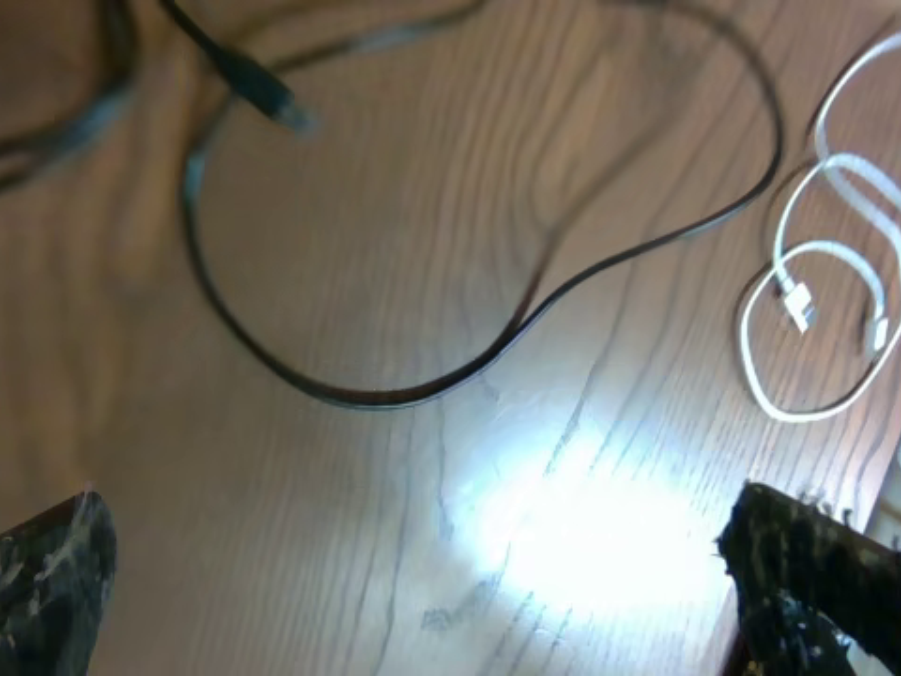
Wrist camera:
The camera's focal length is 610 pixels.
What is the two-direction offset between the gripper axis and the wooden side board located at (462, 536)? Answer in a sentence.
Aligning the claw with the wooden side board located at (462, 536) in the gripper frame takes 2.7 cm to the right and 15.9 cm down.
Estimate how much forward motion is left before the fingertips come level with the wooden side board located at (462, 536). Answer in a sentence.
In the pointing direction, the distance still to close between the jaws and the wooden side board located at (462, 536) is 17.7 cm.
